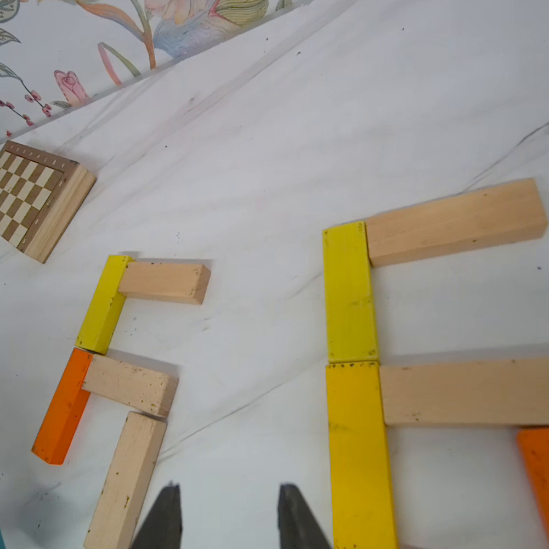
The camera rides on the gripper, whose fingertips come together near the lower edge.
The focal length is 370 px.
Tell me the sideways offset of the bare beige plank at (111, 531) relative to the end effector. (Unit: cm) left by 7.9 cm
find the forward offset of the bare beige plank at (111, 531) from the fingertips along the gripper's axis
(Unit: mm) approximately 95 mm
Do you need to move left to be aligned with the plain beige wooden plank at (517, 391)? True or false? false
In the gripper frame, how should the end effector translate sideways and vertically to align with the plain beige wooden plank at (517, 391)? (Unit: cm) right by 13.8 cm, then down by 2.7 cm
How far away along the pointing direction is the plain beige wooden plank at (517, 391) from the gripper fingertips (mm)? approximately 77 mm
